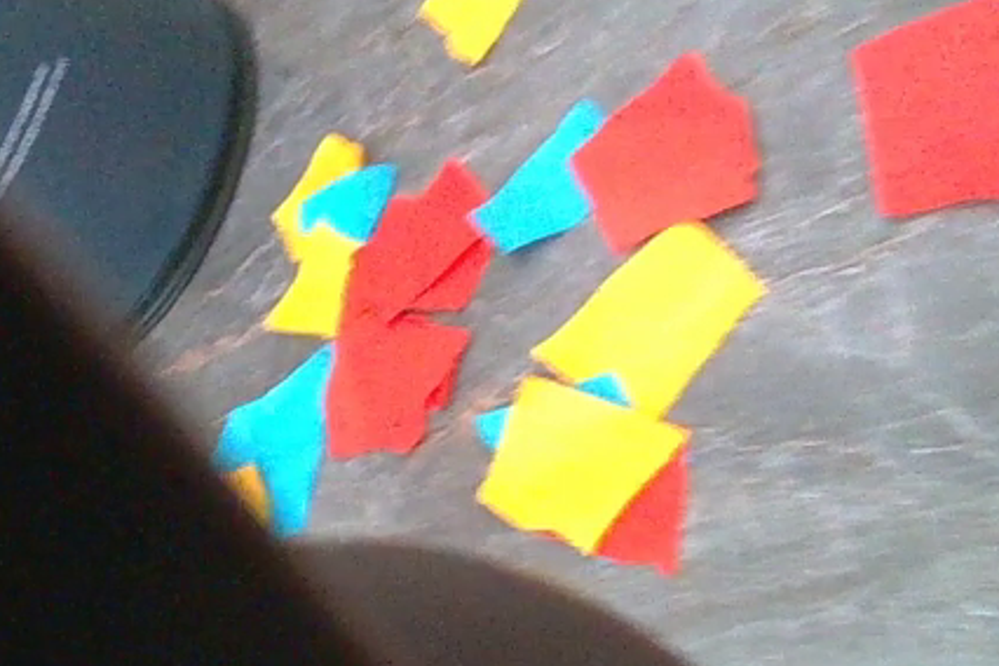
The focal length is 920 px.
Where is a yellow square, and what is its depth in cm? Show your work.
Location: (667, 308)
Endpoints: (609, 371), (730, 250)
Apparent size = sqrt((730 - 609)^2 + (371 - 250)^2) = 171 px
Real size ≈ 5.0 cm
Distance = focal length * real size / apparent size = 920 * 5.0 / 171 = 26.9 cm
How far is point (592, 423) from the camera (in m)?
0.283
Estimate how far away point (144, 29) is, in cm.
40.2
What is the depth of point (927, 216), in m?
0.238
